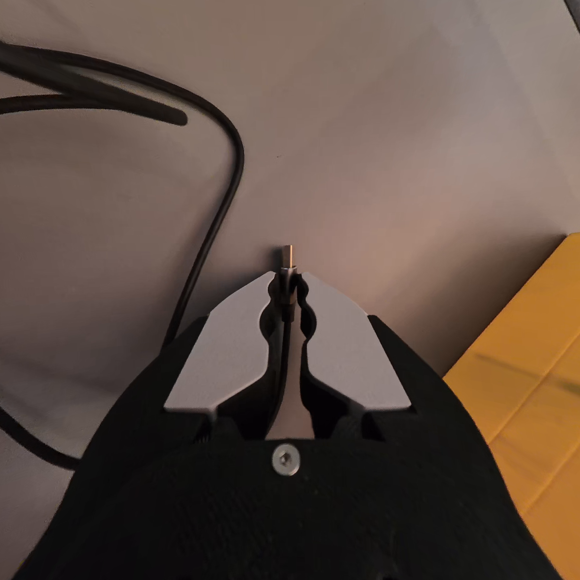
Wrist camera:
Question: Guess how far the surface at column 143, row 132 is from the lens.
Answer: That's 123mm.

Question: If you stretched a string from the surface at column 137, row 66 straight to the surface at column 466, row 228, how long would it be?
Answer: 219mm or so.

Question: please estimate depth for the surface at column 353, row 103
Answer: It's roughly 146mm from the lens.

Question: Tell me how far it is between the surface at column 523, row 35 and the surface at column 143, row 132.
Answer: Best guess: 258mm.

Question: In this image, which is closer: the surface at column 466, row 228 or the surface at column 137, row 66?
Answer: The surface at column 137, row 66 is nearer the lens.

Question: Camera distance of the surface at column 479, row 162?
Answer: That's 171mm.

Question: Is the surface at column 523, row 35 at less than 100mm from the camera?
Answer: no

